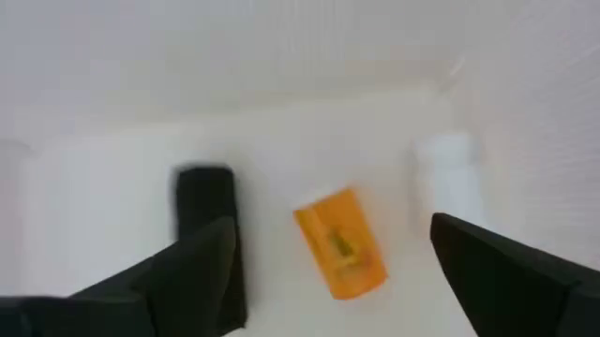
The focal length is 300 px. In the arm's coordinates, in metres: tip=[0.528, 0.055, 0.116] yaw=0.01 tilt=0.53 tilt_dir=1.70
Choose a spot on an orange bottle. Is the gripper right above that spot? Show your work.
Orange bottle: pixel (339, 242)
Spot straight below the gripper: (327, 224)
Offset right in the image: about 0.008 m
Offset up in the image: about -0.011 m
Image right, in the arm's axes = (cos(yaw), sin(yaw)) = (cos(0.01), sin(0.01)) = (1.000, 0.010)
Image up, in the arm's axes = (-sin(yaw), cos(yaw)) = (-0.010, 1.000)
Move = offset right * image right + offset up * image up = 0.008 * (1.000, 0.010) + (-0.011) * (-0.010, 1.000) = (0.008, -0.011) m
New position = tip + move = (0.528, 0.055) + (0.008, -0.011) = (0.536, 0.044) m
Length of the move = sqrt(0.008^2 + (-0.011)^2) = 0.014 m
Lined up (within 0.02 m)? 0.014 < 0.02, so yes
